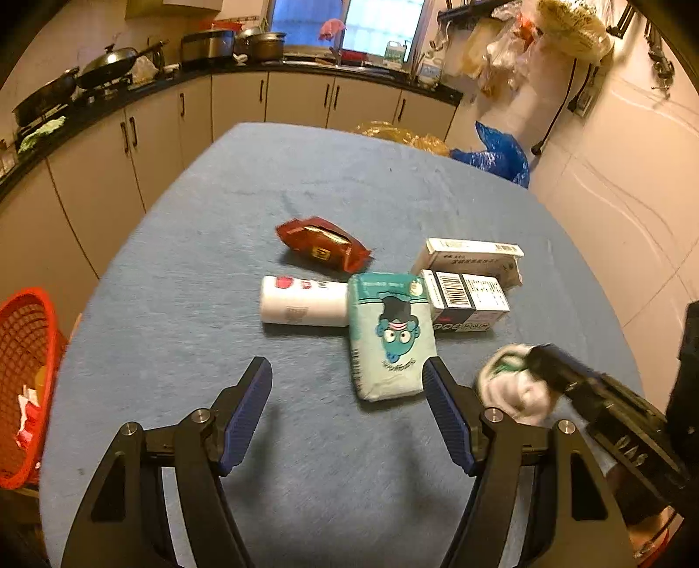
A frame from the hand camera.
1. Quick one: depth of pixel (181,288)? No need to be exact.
The camera is 7 inches from pixel (181,288).
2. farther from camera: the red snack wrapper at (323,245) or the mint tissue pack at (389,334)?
The red snack wrapper is the more distant one.
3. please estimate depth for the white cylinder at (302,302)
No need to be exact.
The camera is 6 inches from the white cylinder at (302,302).
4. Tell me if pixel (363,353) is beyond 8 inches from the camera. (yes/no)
no
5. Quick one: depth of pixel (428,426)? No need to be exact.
I'd say 6 inches.
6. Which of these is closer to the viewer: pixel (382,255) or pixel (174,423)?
Pixel (174,423) is in front.
